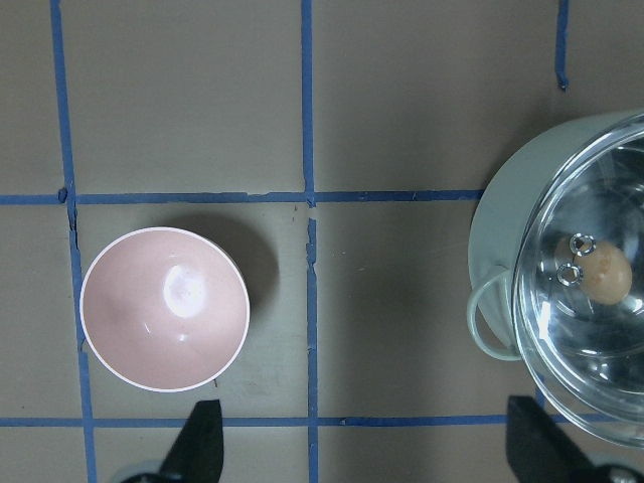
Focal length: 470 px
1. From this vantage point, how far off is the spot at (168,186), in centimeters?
46.5 centimeters
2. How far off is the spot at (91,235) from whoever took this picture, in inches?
18.6 inches
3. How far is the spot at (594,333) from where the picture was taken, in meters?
0.437 meters
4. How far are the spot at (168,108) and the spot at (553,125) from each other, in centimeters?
37.6 centimeters
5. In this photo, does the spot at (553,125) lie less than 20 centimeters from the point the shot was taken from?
no
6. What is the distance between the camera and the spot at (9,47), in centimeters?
44.7 centimeters
